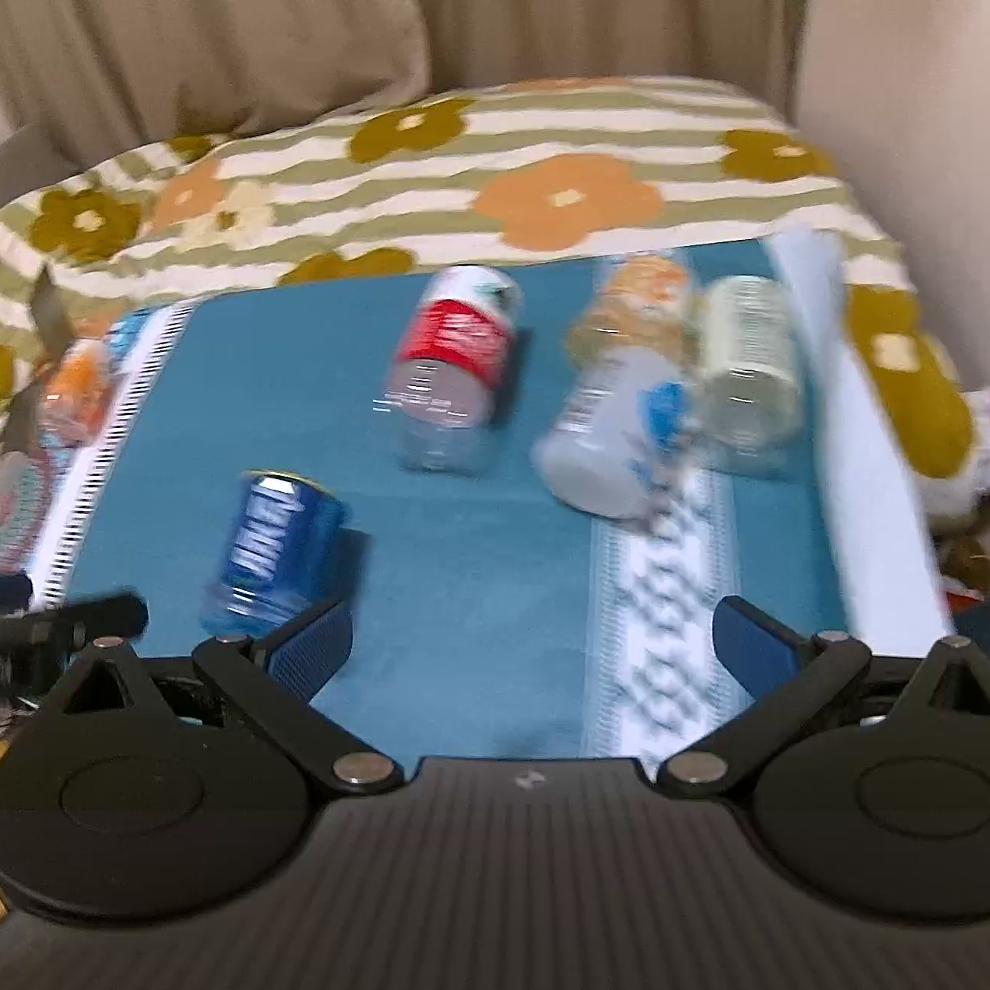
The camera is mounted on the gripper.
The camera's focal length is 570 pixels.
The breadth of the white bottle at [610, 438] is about 6 cm.
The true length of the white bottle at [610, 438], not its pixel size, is 9 cm.
